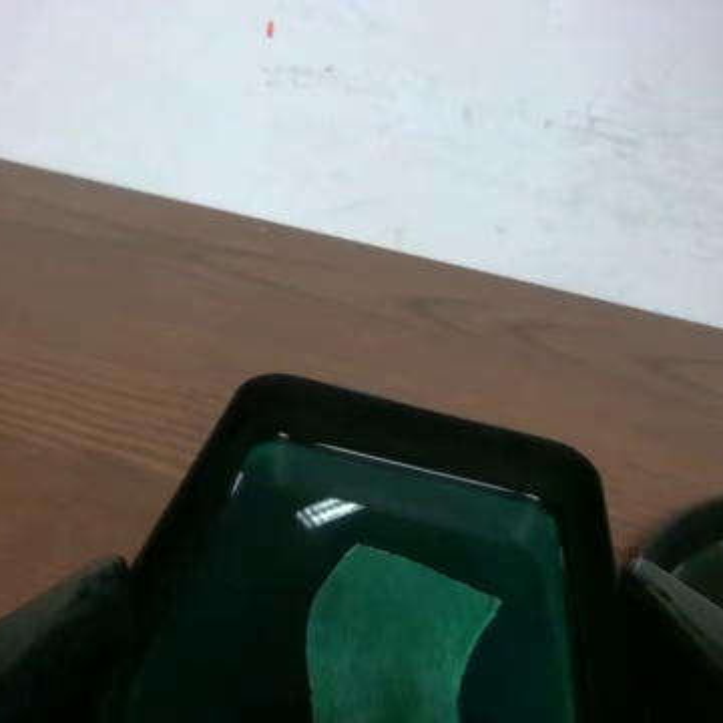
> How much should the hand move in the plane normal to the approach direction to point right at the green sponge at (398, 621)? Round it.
1 cm right, 13 cm down
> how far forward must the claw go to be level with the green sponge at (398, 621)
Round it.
about 11 cm
